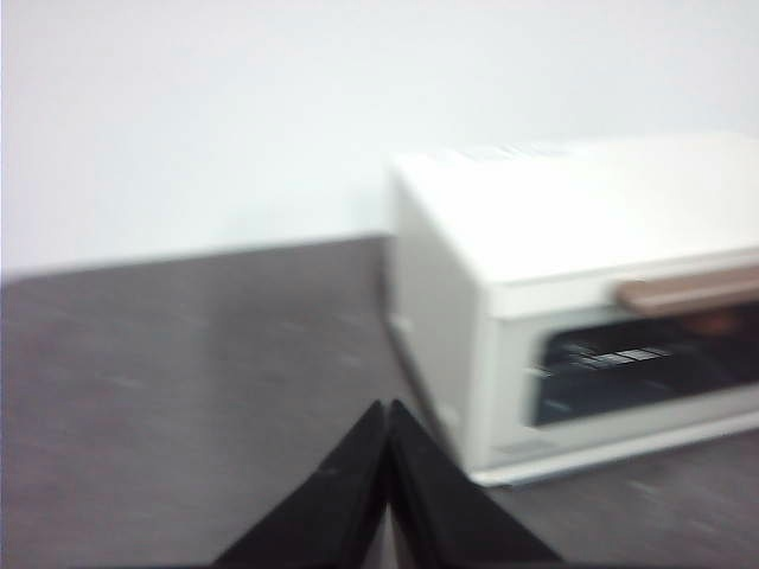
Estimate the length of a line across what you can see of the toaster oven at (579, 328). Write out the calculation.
True size ~ 27.5 cm
Edge pixels: (569, 142), (588, 464)
Size in the image = sqrt((588 - 569)**2 + (464 - 142)**2) = 323 px
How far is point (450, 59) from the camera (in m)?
0.69
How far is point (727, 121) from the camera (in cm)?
84.6
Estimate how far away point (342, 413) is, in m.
0.49
